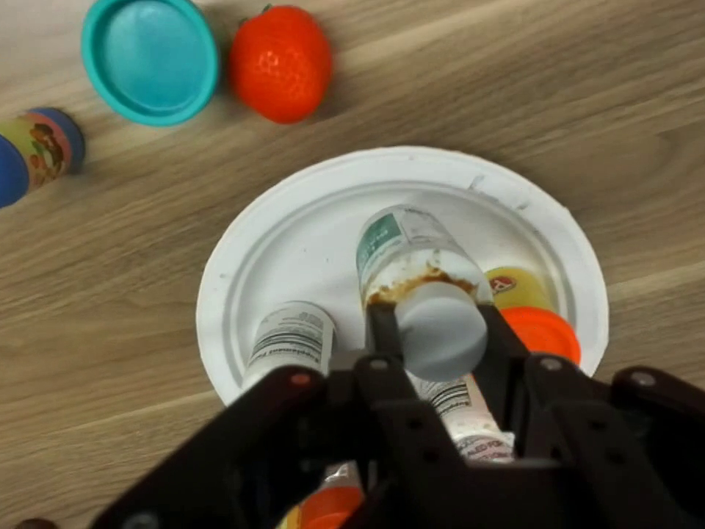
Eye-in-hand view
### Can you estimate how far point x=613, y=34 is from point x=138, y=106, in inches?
about 8.1 in

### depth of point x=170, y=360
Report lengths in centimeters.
about 32.5 cm

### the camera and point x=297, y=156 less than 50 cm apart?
yes

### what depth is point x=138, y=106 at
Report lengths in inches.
about 8.3 in

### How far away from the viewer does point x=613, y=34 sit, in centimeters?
about 24.4 cm

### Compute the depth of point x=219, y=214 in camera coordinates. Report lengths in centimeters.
about 28.4 cm

